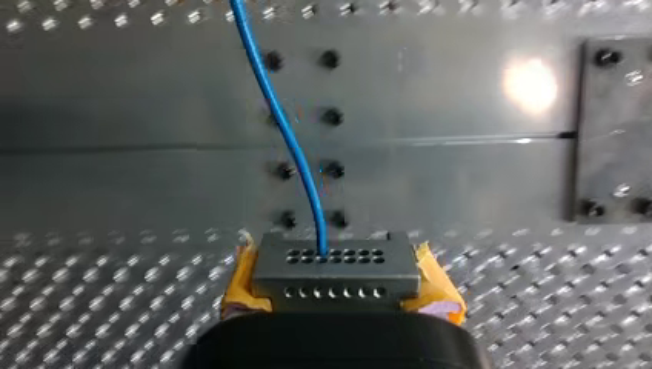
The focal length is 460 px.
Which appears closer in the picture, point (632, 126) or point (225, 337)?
point (225, 337)

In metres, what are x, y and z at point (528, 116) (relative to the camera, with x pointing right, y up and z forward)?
(0.107, 0.043, 0.248)

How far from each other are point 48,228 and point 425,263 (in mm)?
248

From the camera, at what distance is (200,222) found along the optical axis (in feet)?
0.905

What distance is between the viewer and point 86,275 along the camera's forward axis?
290mm

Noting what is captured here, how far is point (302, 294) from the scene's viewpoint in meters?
0.122

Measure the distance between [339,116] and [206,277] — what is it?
12.8 centimetres

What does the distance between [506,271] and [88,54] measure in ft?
0.868

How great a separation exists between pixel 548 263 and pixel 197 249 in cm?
20.8

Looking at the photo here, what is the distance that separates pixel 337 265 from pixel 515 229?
0.577ft

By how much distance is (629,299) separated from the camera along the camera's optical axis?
0.898ft

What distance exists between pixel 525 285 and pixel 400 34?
0.529ft

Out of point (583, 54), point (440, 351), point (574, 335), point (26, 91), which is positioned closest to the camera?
point (440, 351)

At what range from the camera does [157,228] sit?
0.278 meters

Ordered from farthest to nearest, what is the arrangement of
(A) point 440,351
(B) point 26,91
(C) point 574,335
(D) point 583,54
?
(C) point 574,335
(B) point 26,91
(D) point 583,54
(A) point 440,351

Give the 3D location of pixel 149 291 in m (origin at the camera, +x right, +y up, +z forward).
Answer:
(-0.112, -0.059, 0.291)

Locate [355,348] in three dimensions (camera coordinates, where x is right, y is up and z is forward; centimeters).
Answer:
(0.5, -2.6, 8.1)

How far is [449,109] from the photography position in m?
0.249

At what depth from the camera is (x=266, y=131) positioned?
25.8cm

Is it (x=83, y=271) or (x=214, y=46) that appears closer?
(x=214, y=46)

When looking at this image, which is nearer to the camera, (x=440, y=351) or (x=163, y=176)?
(x=440, y=351)

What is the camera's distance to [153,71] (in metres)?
0.252

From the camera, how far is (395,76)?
245 millimetres
